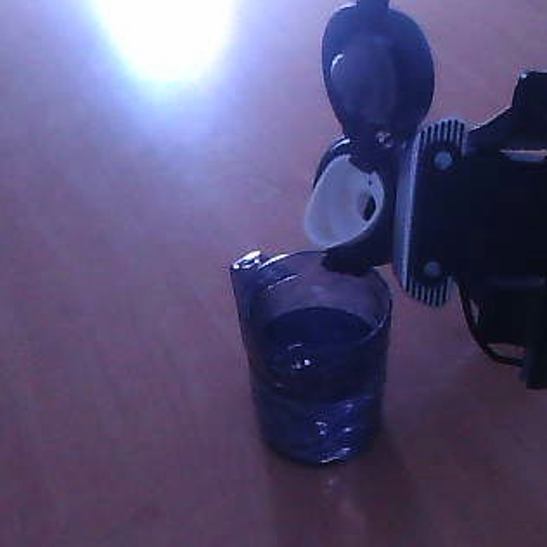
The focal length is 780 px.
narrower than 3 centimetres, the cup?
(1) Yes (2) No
2

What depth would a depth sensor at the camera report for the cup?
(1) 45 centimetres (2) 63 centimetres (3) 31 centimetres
1

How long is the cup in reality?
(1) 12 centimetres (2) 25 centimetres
1

